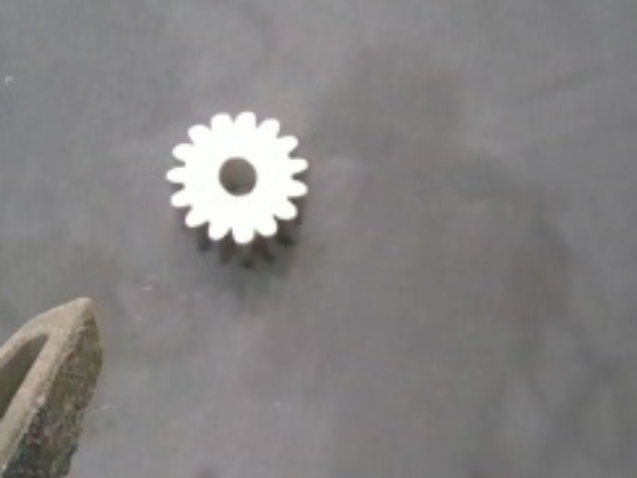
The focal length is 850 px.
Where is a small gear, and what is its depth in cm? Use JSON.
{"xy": [236, 176], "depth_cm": 33.1}
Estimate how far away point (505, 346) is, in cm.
34.6
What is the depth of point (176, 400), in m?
0.334
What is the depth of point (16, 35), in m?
0.353
